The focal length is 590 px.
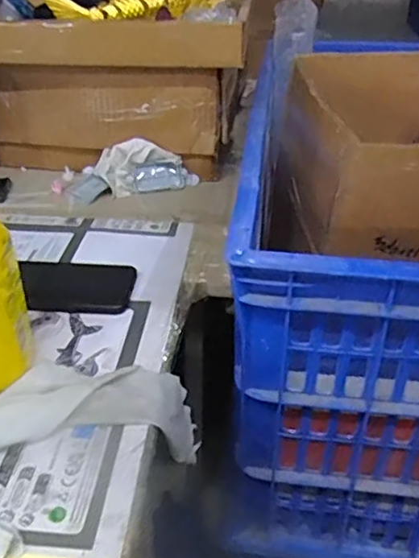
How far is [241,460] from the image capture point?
0.68 meters

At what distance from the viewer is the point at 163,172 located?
0.82 m

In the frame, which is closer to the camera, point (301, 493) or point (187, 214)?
point (301, 493)

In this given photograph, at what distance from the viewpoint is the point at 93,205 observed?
2.577ft

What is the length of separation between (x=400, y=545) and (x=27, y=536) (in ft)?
1.66

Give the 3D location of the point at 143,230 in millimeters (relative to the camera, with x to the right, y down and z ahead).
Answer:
(-82, -61, 730)

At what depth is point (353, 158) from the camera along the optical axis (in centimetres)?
51.8

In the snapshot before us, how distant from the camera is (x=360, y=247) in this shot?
579 mm

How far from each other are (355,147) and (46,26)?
0.43 m

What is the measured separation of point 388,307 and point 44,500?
31.2 centimetres

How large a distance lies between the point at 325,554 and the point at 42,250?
50.4cm

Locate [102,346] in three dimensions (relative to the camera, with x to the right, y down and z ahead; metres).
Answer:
(-0.099, 0.062, 0.547)

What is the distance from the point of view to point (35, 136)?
83.9 centimetres

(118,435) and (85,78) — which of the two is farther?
(85,78)

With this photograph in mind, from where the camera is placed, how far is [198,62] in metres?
0.72

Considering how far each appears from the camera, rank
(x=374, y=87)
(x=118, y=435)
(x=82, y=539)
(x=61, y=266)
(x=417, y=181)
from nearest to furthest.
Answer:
(x=82, y=539) < (x=118, y=435) < (x=417, y=181) < (x=61, y=266) < (x=374, y=87)

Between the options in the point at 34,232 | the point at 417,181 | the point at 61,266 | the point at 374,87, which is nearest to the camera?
the point at 417,181

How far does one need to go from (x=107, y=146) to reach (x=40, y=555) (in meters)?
0.58

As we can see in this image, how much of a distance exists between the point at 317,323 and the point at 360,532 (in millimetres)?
332

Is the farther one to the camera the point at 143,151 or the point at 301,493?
the point at 143,151

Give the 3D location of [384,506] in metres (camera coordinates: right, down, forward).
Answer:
(0.201, 0.260, 0.693)

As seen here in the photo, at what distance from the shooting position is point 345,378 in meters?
0.58

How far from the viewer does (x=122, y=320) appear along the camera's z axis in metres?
0.58
